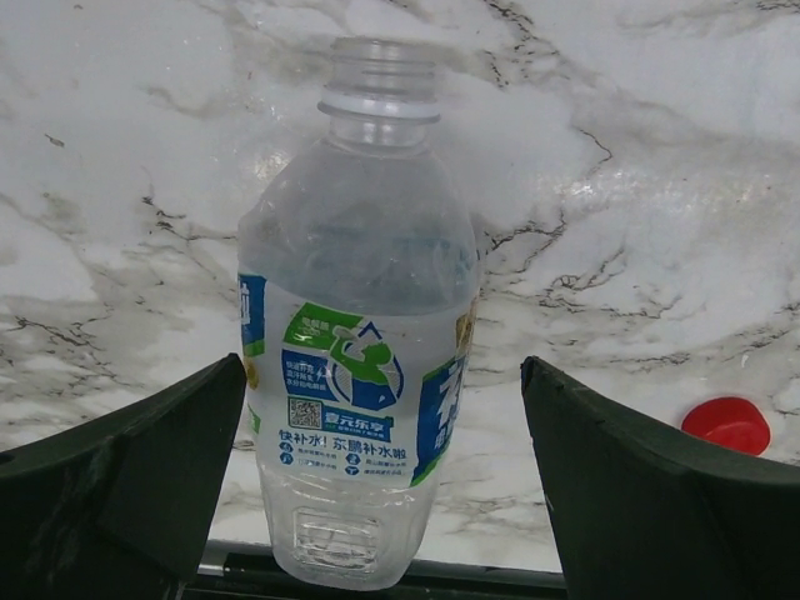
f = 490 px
position of the bottle wrt camera, x right, y up, z backward, units centimeters?
-1.2, 1.3, -12.9
